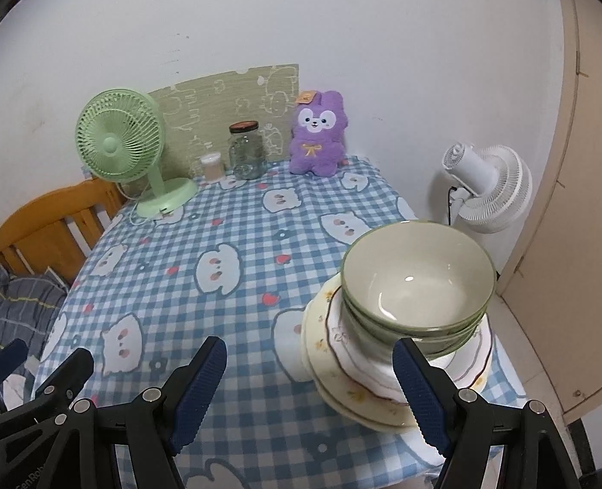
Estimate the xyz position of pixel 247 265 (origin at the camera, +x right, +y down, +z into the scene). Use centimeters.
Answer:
(-8.1, 3.2, 39.8)

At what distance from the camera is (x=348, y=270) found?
0.692ft

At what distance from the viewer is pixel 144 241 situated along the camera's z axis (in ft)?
1.566

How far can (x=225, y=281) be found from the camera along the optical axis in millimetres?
374

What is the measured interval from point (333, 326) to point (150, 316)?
0.865 feet

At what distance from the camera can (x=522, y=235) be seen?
0.942 metres

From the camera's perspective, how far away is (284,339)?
29.1cm

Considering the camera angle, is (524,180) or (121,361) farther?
(524,180)

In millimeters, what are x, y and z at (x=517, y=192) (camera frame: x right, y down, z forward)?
(556, -155, 509)

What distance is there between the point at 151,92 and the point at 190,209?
1.167 ft

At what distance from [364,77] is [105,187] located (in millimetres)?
786

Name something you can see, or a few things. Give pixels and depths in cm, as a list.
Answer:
- table [242, 320]: 31.7 cm

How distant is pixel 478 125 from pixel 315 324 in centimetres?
88.0

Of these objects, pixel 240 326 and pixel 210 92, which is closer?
pixel 240 326

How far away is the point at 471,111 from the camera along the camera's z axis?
0.659 meters

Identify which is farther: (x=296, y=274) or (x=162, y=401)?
(x=296, y=274)

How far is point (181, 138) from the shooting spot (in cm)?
62.7

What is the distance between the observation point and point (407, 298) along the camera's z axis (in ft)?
0.710
